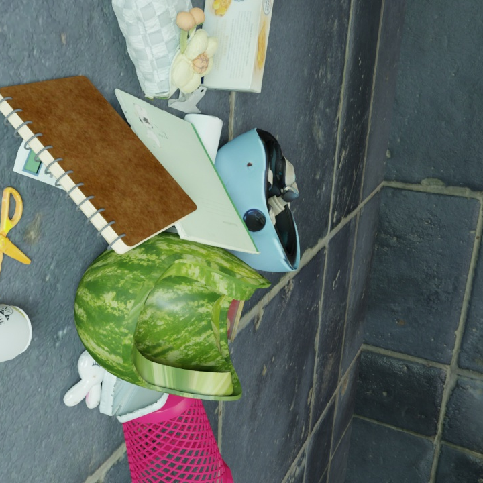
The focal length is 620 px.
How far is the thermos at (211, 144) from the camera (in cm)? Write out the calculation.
Edges: (193, 113), (176, 233)
True size across the line of sight ≈ 20.4 cm
Size in the image = sqrt((193 - 176)^2 + (233 - 113)^2) = 121 px
Distance from the camera = focal length * true size / size in the image = 620 * 20.4 / 121 = 104.5 cm
